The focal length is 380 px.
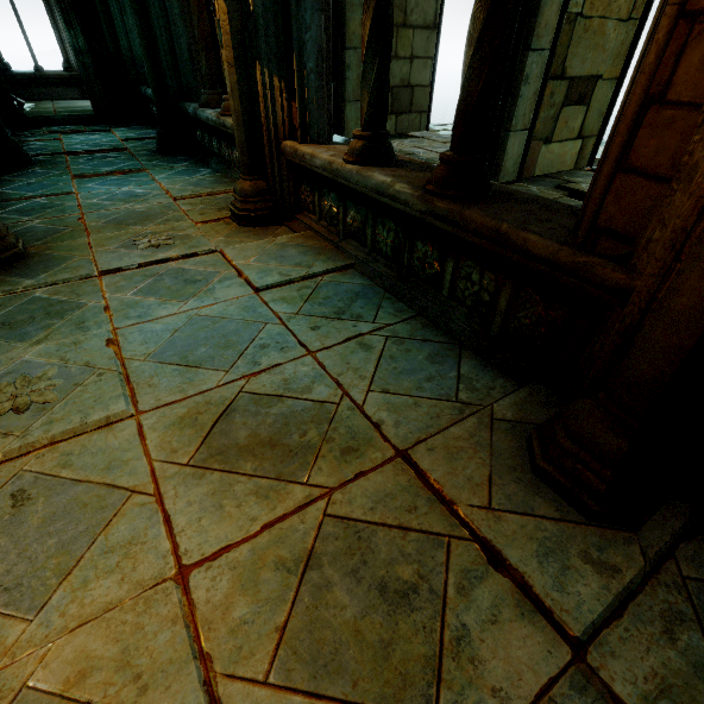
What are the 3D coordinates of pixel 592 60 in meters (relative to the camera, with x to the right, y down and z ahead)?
(3.39, -4.10, 5.46)

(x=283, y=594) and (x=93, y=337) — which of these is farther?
(x=93, y=337)

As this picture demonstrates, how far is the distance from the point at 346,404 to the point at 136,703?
1344mm

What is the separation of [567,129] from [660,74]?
565 centimetres

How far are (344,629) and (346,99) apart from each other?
30.1ft

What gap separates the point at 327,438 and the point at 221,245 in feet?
8.83

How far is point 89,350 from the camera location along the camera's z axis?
7.58ft

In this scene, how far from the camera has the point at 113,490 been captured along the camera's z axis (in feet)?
5.28

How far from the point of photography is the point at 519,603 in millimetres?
1285

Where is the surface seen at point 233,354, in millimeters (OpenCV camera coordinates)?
(-732, 23, 2363)

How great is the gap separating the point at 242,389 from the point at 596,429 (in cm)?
169

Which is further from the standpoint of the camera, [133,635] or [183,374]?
[183,374]

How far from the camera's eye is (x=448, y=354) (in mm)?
2395

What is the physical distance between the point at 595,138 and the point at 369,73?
18.5 feet

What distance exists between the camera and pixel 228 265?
11.0 feet

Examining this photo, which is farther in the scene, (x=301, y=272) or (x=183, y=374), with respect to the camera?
(x=301, y=272)

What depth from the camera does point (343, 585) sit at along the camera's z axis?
1324 mm

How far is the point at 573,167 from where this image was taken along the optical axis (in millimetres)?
6512

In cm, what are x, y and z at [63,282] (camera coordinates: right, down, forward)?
(-229, -55, 306)

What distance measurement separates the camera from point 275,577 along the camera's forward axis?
1.34m

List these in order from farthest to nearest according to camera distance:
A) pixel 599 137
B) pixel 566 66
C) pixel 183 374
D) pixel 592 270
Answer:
pixel 599 137 > pixel 566 66 > pixel 183 374 > pixel 592 270

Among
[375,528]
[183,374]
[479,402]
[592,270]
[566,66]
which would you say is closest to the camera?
[375,528]

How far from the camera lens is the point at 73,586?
1310 millimetres
